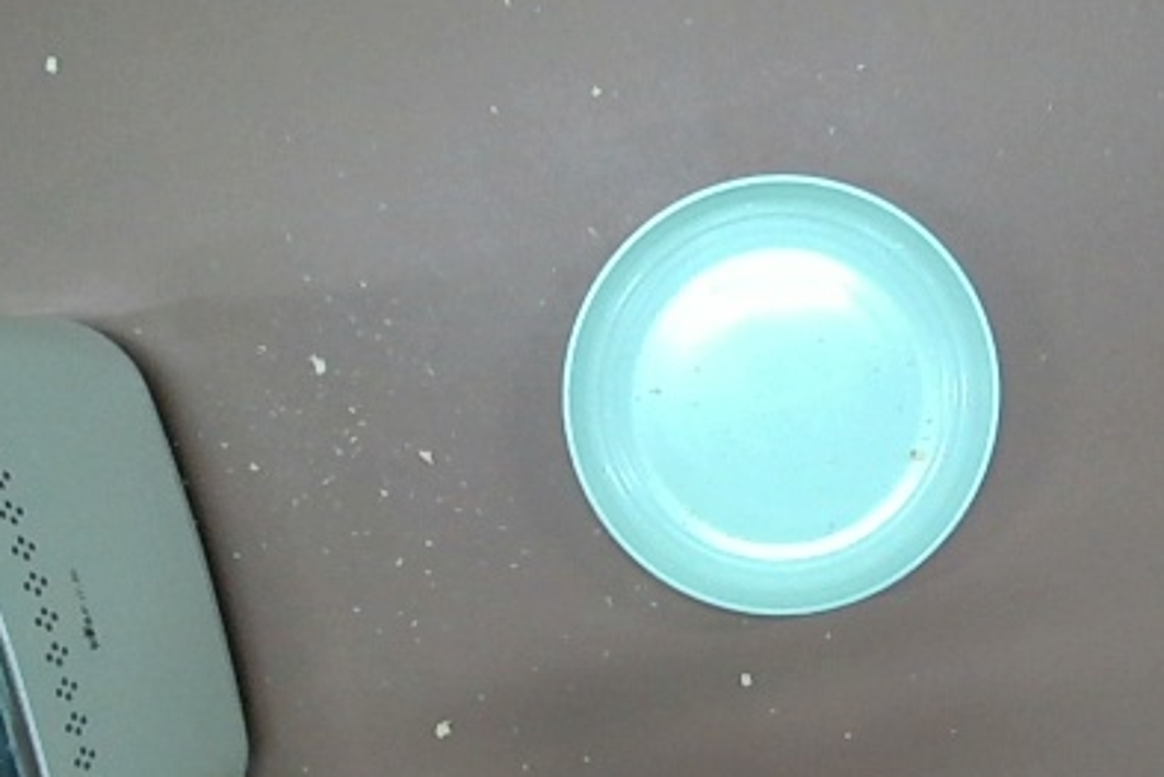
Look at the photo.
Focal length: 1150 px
If the centre marker had to be moved to sit on the blue plate at (781, 391), should the marker go right or left?
right
If the camera wanted to lean toward the toaster, which way would it lean, right or left?
left
Gust hitting the toaster on its outward-facing side: would it move left or right in the photo?
right
